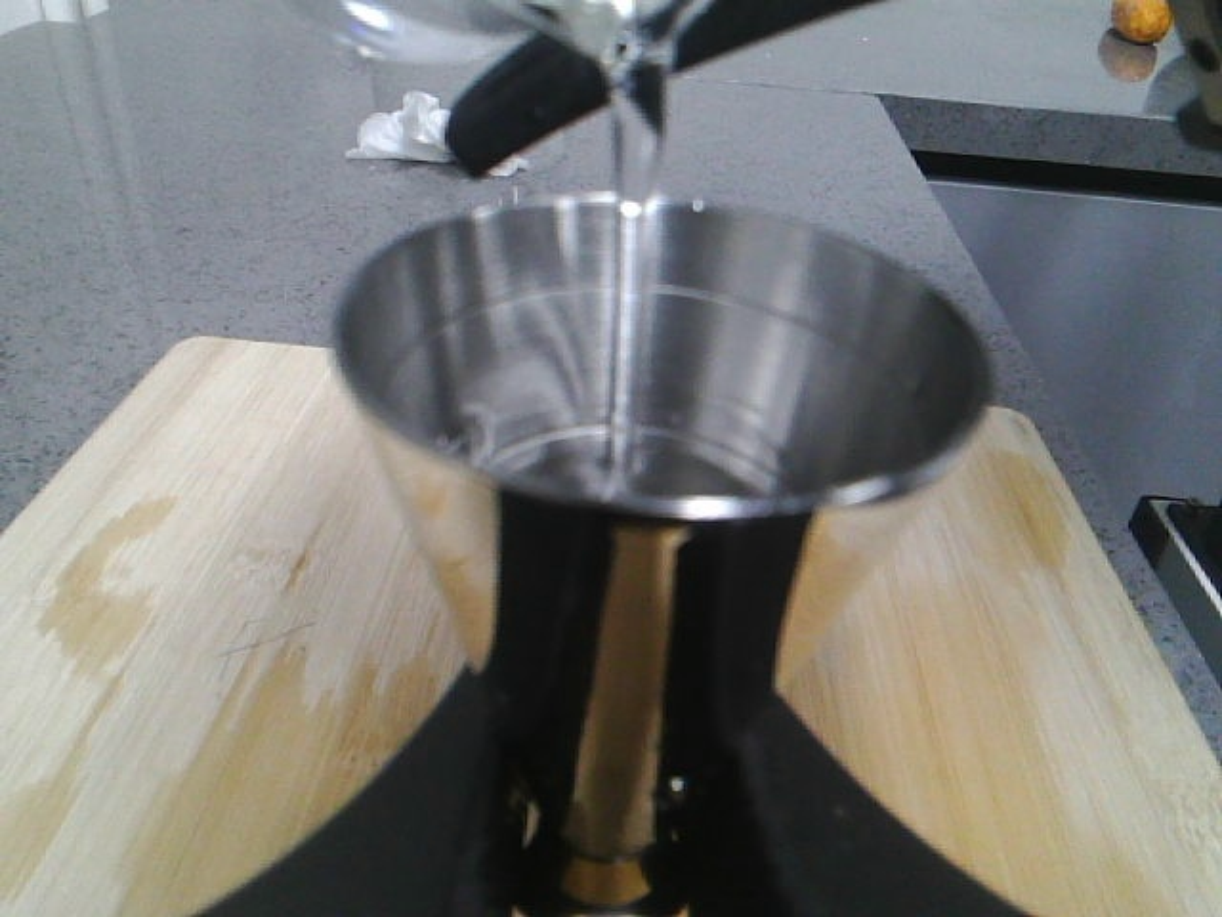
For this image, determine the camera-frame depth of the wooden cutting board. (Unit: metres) approx. 0.210 m
